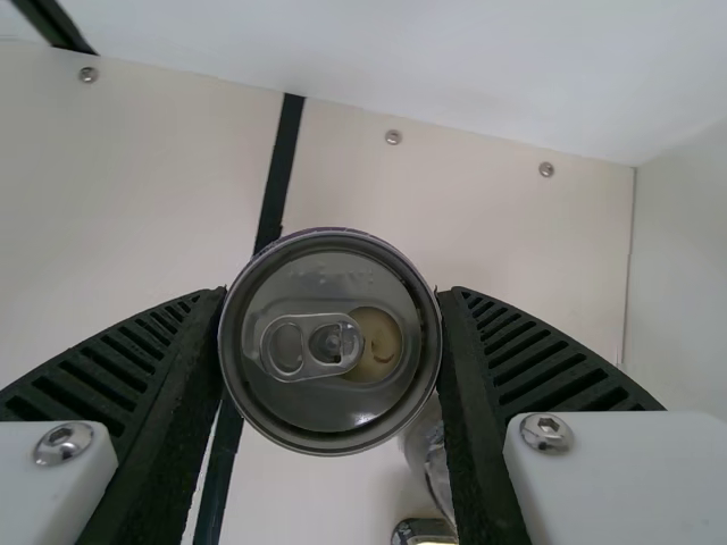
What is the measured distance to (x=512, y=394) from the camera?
8.0cm

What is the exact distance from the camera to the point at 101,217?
346 mm

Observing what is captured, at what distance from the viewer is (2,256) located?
334mm

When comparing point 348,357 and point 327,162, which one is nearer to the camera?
point 348,357

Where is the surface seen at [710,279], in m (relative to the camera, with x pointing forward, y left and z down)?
(0.311, -0.244, 0.006)

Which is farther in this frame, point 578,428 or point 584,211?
point 584,211

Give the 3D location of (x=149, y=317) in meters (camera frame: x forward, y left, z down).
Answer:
(0.101, 0.049, 0.010)

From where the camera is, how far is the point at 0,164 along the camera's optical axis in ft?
1.13

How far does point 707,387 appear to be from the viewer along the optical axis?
299 millimetres

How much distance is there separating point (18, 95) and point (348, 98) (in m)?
0.26

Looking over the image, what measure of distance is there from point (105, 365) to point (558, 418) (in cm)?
8.2

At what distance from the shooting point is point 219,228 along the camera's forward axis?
13.98 inches

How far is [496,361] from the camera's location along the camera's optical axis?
9.0cm

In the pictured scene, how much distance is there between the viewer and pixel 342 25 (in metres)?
0.29

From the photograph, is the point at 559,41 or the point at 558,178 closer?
the point at 559,41

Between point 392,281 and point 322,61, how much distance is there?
27.4 centimetres

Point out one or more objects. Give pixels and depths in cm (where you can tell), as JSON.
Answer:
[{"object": "white wall", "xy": [454, 57], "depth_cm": 30.3}, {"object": "cream table", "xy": [125, 183], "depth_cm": 35.2}, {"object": "bottle", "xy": [424, 452], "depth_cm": 25.2}, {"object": "tin", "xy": [420, 530]}, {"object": "can", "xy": [392, 397], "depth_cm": 10.7}, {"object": "black strip", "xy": [278, 183], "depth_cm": 36.6}]

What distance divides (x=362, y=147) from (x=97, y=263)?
0.23 meters
